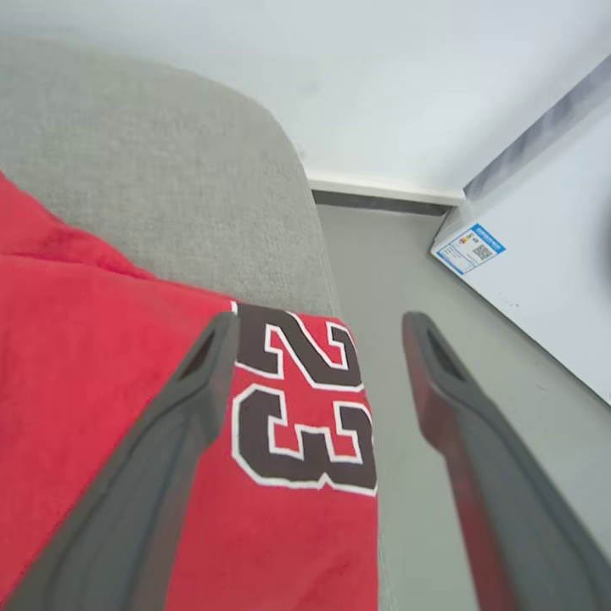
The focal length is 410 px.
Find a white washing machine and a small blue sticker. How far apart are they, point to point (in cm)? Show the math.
White washing machine: at (554, 298), depth ≈ 71.6 cm
Small blue sticker: at (471, 248), depth ≈ 71.4 cm
Offset in the image plane ≈ 17.2 cm
Depth offset = 71.6 − 71.4 = 0.2 cm
Total distance = √(offset in the image plane² + depth offset²) = √(17.2² + 0.2²) = 17.2 cm
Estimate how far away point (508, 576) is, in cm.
5.4
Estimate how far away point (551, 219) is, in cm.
62.4
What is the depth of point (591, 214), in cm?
59.3
